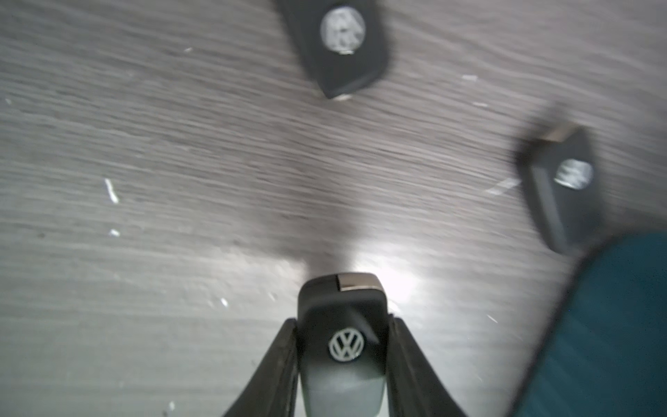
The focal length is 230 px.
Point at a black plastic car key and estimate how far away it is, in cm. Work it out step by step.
Pixel: (559, 172)
Edges: (548, 132), (578, 244)
Apparent size = sqrt((578 - 548)**2 + (244 - 132)**2) = 116 px
True size ~ 6.1 cm
Distance = focal length * true size / apparent size = 230 * 6.1 / 116 = 12.1 cm
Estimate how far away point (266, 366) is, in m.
0.069
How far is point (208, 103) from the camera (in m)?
0.093
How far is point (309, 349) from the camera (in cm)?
7.7
